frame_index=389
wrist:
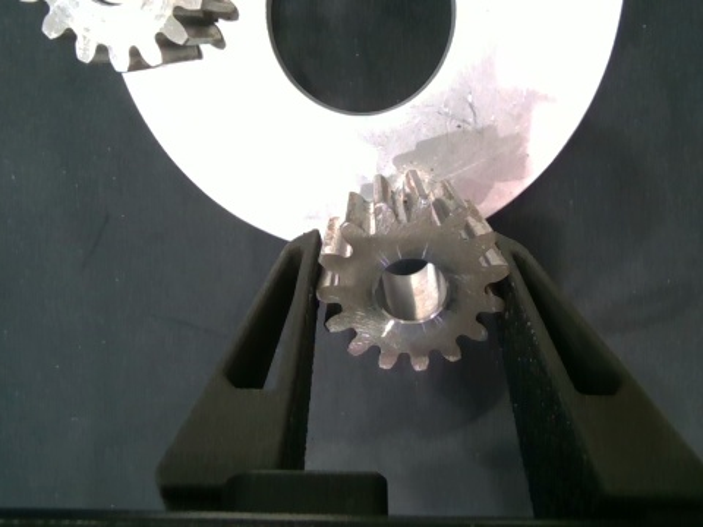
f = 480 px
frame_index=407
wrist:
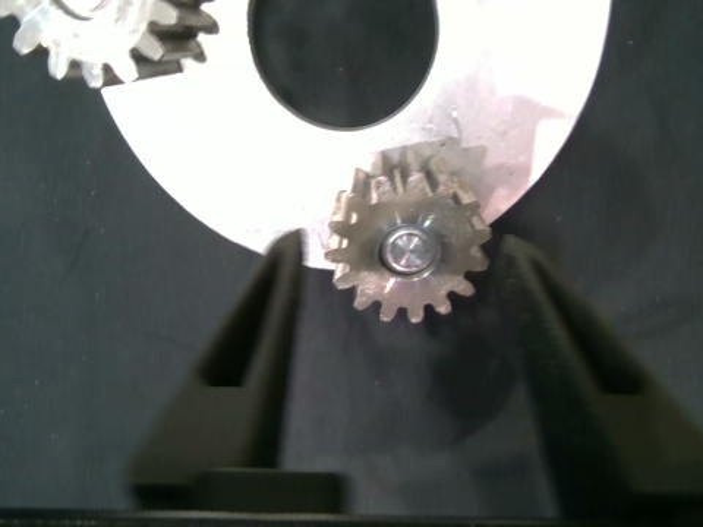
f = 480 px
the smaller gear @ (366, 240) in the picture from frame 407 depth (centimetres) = 12
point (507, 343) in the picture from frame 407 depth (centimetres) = 17
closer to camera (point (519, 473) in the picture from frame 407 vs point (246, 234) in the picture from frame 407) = point (246, 234) in the picture from frame 407
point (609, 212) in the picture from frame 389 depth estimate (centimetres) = 15
